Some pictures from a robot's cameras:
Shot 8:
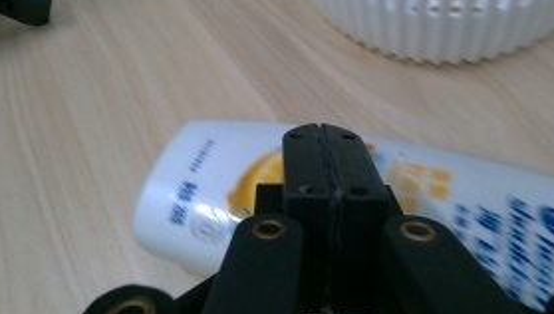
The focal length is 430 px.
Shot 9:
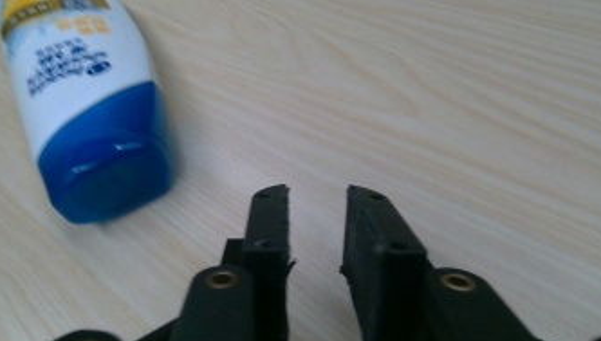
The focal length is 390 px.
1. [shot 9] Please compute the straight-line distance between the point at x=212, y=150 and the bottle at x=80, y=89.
About 5.5 cm.
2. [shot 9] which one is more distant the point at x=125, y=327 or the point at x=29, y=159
The point at x=29, y=159.
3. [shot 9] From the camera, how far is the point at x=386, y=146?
About 16.3 cm.
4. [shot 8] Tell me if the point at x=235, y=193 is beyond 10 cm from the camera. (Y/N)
Y.
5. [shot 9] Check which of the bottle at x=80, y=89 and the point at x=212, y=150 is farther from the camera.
The point at x=212, y=150.
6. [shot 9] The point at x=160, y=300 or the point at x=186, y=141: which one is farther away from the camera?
The point at x=186, y=141.
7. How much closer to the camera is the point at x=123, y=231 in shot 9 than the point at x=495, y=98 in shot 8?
2.5 cm.
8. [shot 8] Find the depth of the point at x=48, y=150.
About 20.6 cm.
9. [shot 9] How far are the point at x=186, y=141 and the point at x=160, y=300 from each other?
About 7.0 cm.
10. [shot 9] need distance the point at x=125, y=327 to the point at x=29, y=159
About 9.8 cm.
